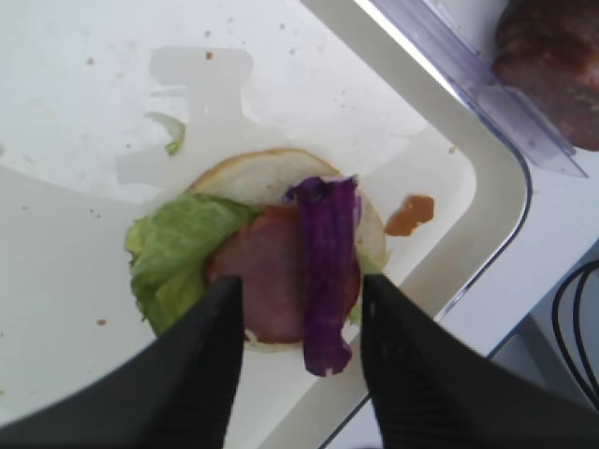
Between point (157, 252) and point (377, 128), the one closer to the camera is point (157, 252).
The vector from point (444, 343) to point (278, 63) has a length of 13.2 centimeters.
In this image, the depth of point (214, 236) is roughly 16.2 centimeters.
